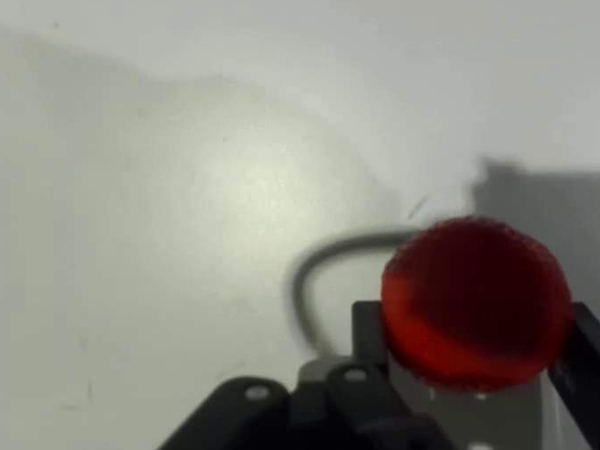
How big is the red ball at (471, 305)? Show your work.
Actual span ≈ 4.3 cm
Opposite edges: (384, 322), (568, 287)
Apparent span = √((568 − 384)² + (322 − 287)²) = 187 px
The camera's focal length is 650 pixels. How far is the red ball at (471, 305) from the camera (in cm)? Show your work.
Distance = focal length × actual span / apparent span = 650 × 4.3 / 187 = 14.9 cm
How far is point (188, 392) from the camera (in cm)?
22.2
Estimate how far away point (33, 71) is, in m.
0.220
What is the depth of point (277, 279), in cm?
21.5
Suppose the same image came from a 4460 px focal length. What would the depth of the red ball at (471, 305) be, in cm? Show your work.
Distance = focal length × actual span / apparent span = 4460 × 4.3 / 187 = 102.6 cm
